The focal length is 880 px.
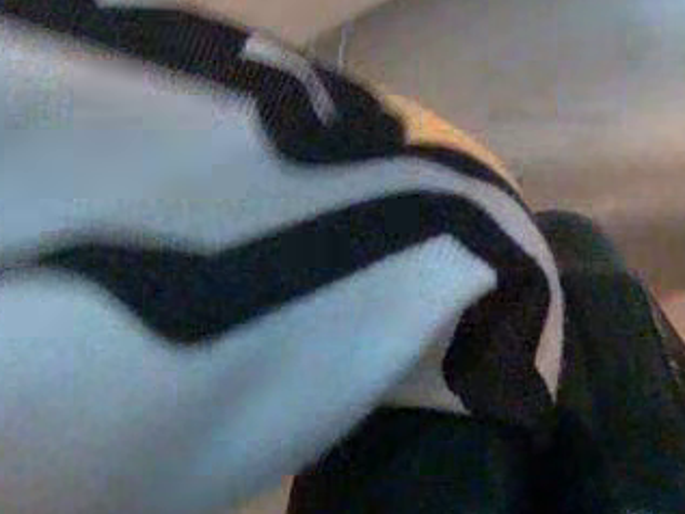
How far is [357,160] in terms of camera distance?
0.210 ft

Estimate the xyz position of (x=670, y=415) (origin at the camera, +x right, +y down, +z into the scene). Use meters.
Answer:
(0.023, 0.011, 0.062)

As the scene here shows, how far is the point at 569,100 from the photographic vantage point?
163 mm

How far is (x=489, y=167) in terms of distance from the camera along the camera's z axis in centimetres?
6.9

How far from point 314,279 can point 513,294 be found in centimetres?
1.5

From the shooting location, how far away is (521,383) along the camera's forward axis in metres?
0.063

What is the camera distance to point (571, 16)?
166 mm

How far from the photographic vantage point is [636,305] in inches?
2.84

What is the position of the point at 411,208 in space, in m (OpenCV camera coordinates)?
(0.005, -0.003, 0.061)

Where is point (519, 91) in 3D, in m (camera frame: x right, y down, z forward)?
(0.034, -0.032, 0.166)

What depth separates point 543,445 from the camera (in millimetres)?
64

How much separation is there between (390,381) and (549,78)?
119 millimetres

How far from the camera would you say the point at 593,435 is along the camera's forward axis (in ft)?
0.204

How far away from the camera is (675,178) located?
0.523ft
